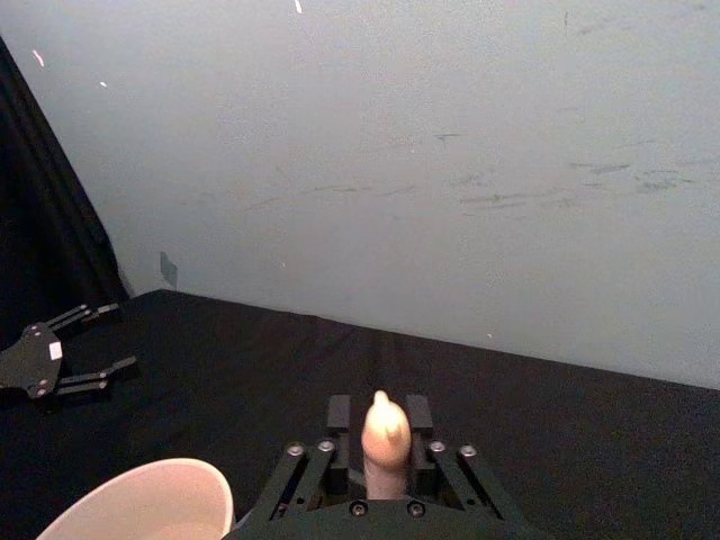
**What's the depth of the surface at (143, 506) in this frame? [inches]**
11.9 in

**How far is the surface at (330, 178) from where the picture was taken? [inches]**
19.4 in

**Along the viewing direction, how far away is the surface at (533, 469)? [inches]**
12.6 in

**Along the viewing direction, how far away is the surface at (52, 233)? [inches]**
34.3 in

**How far away from the viewer does the surface at (668, 462) sit? [inches]**
11.7 in

